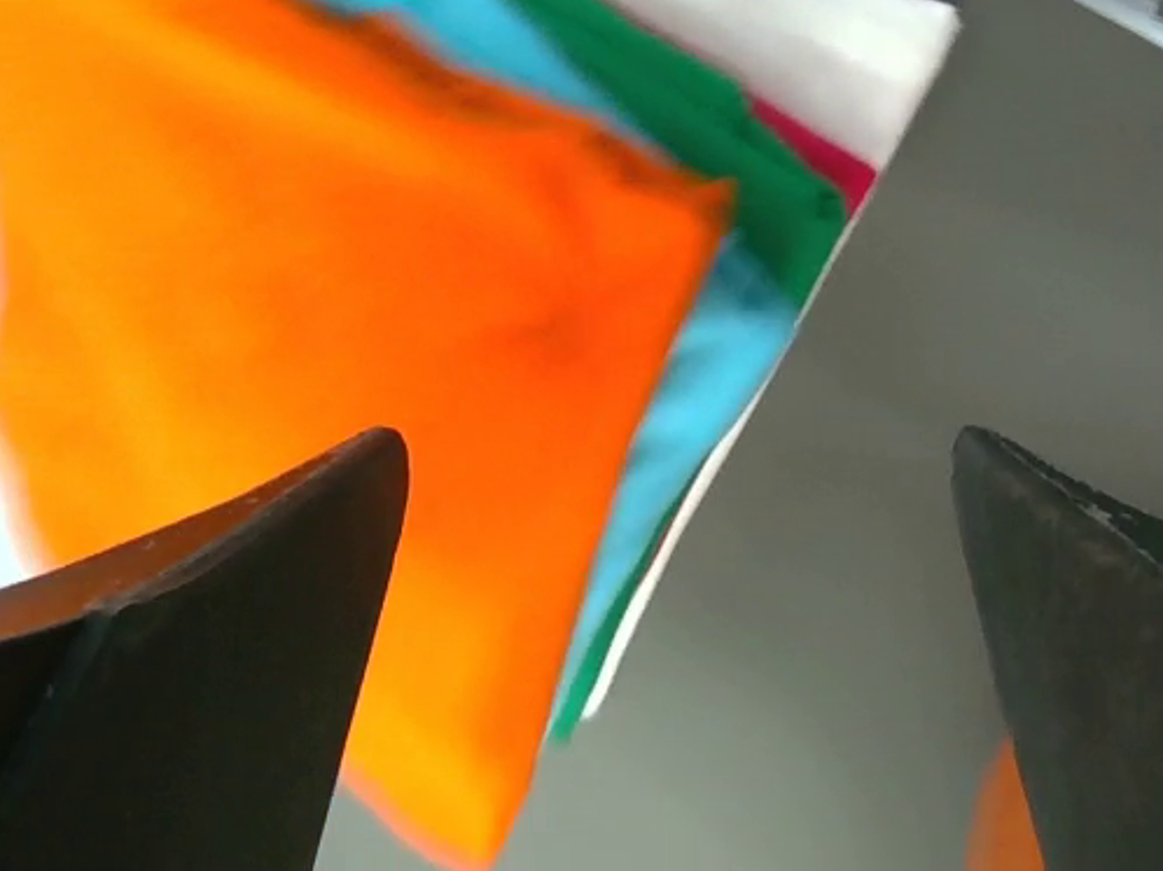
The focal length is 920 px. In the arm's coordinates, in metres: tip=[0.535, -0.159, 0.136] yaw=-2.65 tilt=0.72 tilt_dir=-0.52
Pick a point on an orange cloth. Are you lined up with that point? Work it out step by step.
Orange cloth: at (283, 234)
Spot straight below the gripper: (861, 289)
Offset right in the picture ≈ -0.104 m
Offset up in the picture ≈ 0.023 m
Picture right, in the arm's axes = (cos(yaw), sin(yaw)) = (cos(-2.65), sin(-2.65)) = (-0.882, -0.472)
Picture up, in the arm's axes = (-sin(yaw), cos(yaw)) = (0.472, -0.882)
Move = offset right * picture right + offset up * picture up = -0.104 * (-0.882, -0.472) + 0.023 * (0.472, -0.882) = (0.103, 0.029) m
Goal = tip + move = (0.535, -0.159) + (0.103, 0.029) = (0.638, -0.130) m
Distance to move = sqrt(0.103^2 + 0.029^2) = 0.107 m
Lined up (within 0.02 m)? 0.107 >= 0.02, so no
